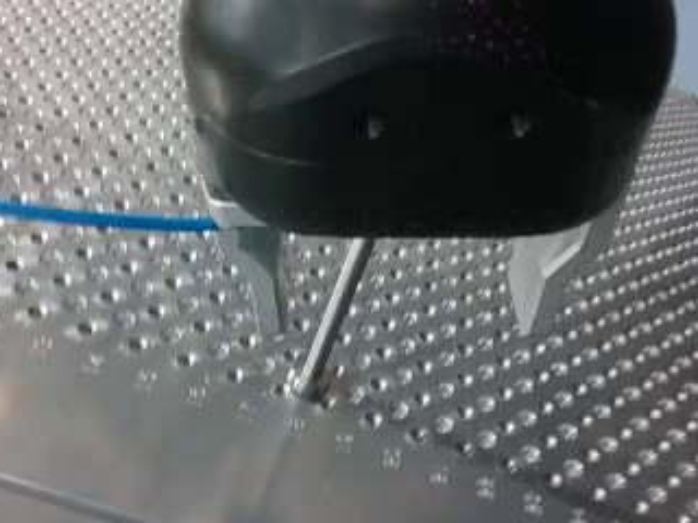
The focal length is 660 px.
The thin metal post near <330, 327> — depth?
10.0 in.
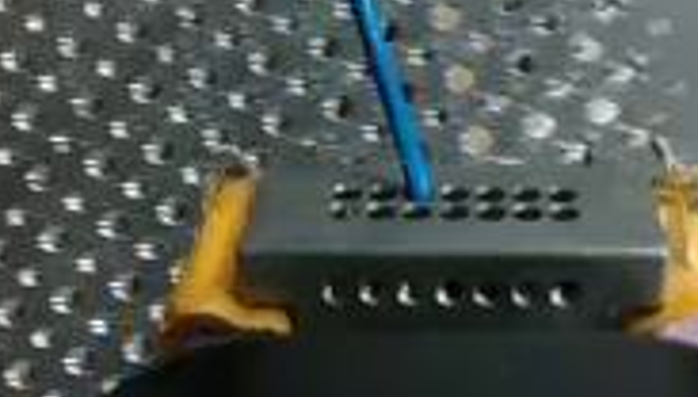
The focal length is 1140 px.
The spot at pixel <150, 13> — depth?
15.3 in.
